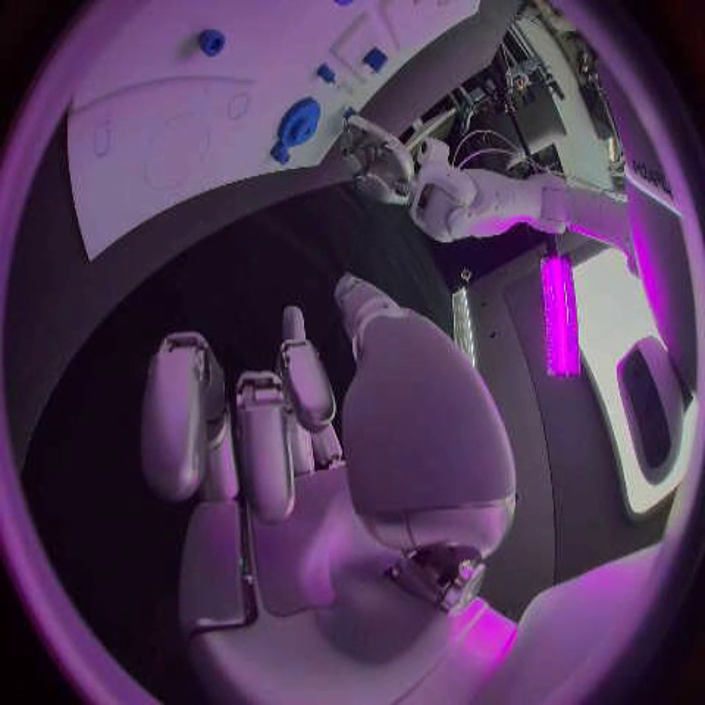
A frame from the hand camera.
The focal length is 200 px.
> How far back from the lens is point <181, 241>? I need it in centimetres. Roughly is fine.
20 centimetres
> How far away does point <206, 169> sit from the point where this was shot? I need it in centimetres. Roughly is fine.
14 centimetres
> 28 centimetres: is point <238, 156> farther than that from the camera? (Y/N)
N
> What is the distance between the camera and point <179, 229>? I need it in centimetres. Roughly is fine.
18 centimetres
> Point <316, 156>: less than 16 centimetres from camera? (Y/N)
N
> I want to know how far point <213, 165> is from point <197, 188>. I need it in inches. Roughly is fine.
1 inch
